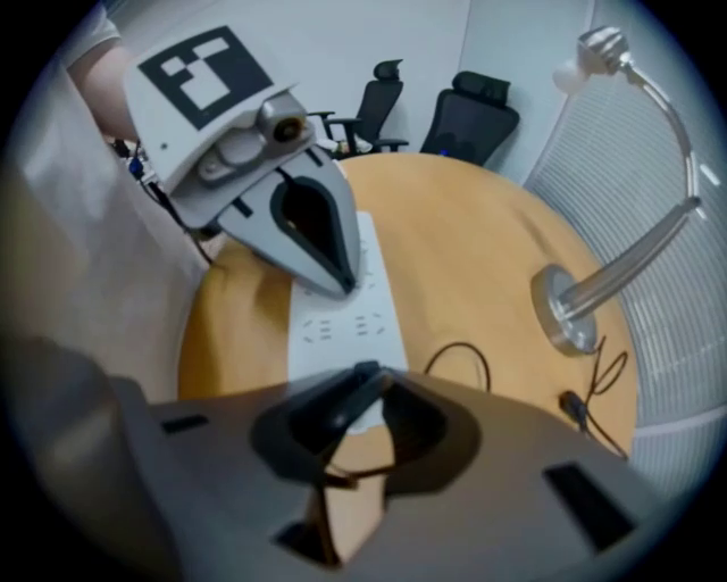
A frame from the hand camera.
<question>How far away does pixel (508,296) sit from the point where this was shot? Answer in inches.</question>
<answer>7.5 in.</answer>
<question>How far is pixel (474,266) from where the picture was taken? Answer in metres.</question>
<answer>It's about 0.212 m away.</answer>
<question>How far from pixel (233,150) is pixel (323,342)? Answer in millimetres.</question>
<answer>Approximately 140 mm.</answer>
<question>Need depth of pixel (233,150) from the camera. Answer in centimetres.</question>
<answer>Looks like 6.2 cm.</answer>
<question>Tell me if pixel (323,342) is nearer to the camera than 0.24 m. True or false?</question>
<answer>true</answer>
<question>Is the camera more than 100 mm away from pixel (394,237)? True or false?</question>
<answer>true</answer>
